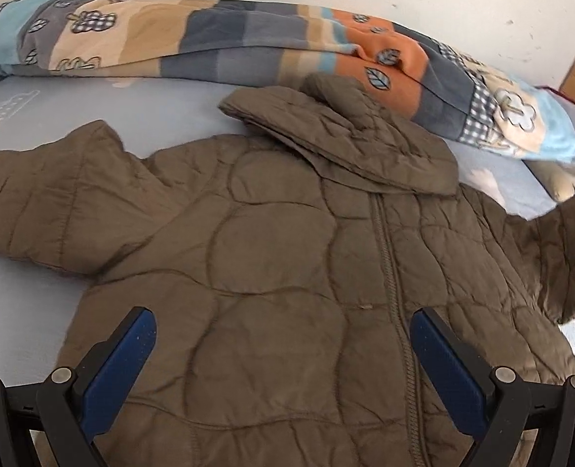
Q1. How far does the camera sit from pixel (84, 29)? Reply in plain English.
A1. Pixel (84, 29) sits 37.6 cm from the camera.

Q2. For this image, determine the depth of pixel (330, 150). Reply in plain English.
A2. In this image, the depth of pixel (330, 150) is roughly 32.3 cm.

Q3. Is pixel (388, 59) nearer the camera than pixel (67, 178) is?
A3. No.

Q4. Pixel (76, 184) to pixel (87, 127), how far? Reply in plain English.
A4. Taking depth into account, pixel (76, 184) and pixel (87, 127) are 8.5 cm apart.

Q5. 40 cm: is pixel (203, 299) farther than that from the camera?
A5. No.

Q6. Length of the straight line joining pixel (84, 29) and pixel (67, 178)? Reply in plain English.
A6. Measured point to point, pixel (84, 29) and pixel (67, 178) are 41.5 cm apart.

